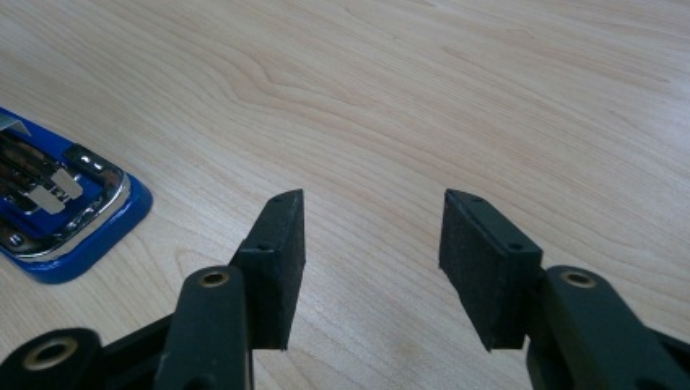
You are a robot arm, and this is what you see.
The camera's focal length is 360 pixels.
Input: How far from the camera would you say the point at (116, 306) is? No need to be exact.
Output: About 14 cm.
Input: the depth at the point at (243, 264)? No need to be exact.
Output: Its depth is about 7 cm.
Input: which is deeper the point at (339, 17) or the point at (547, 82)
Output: The point at (339, 17) is deeper.
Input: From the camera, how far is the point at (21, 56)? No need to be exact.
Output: 25 cm.
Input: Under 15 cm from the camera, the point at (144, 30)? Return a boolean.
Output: False
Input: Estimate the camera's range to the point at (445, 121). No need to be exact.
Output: The point at (445, 121) sits about 21 cm away.
